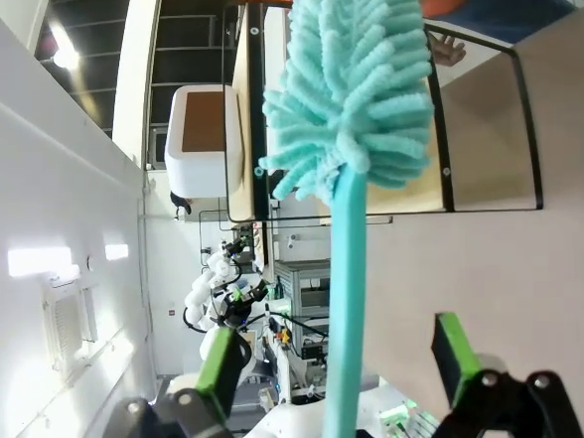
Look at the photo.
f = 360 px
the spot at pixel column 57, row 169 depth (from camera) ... 261 centimetres
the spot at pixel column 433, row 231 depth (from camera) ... 58 centimetres
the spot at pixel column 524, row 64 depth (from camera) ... 35 centimetres
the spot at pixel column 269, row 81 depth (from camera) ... 30 centimetres
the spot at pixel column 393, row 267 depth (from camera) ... 73 centimetres
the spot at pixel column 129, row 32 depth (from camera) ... 500 centimetres
